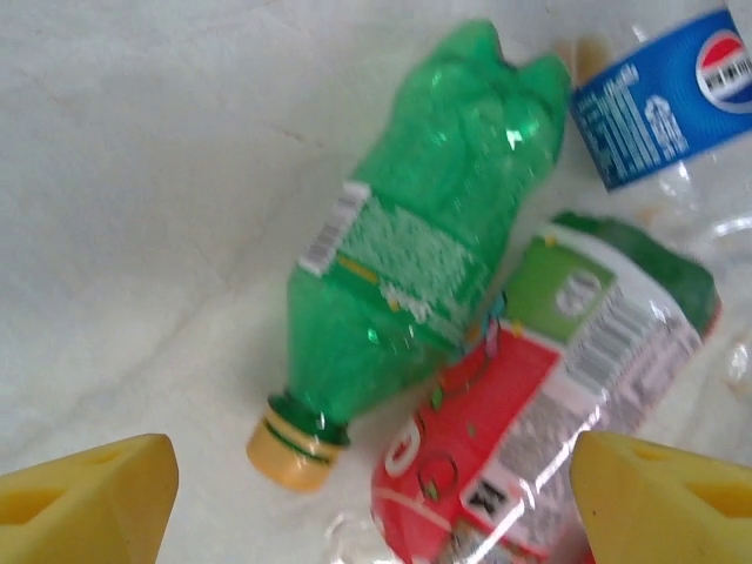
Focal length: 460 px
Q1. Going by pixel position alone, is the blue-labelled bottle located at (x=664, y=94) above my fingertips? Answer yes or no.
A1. Yes

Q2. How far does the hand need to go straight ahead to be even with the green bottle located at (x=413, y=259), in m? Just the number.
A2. 0.053

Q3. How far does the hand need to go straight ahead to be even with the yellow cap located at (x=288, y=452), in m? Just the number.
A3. 0.039

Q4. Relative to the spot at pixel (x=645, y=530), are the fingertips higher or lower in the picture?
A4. Higher

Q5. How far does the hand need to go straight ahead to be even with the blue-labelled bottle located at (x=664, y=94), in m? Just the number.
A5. 0.095

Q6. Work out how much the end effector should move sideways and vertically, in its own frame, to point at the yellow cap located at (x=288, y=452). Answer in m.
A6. 0.026 to the left and 0.040 down

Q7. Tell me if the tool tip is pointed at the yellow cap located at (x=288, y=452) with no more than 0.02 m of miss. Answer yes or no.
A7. No

